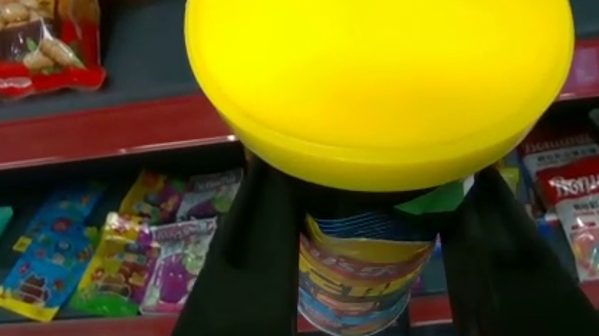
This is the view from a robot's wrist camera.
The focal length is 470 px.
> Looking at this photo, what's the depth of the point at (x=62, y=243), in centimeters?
80.2cm
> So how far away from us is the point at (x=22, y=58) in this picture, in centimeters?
37.8cm
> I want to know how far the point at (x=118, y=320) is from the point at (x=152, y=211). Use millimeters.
178mm
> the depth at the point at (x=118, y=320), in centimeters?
71.3cm
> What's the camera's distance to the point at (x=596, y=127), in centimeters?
70.4cm
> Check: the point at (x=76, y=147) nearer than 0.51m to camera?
yes
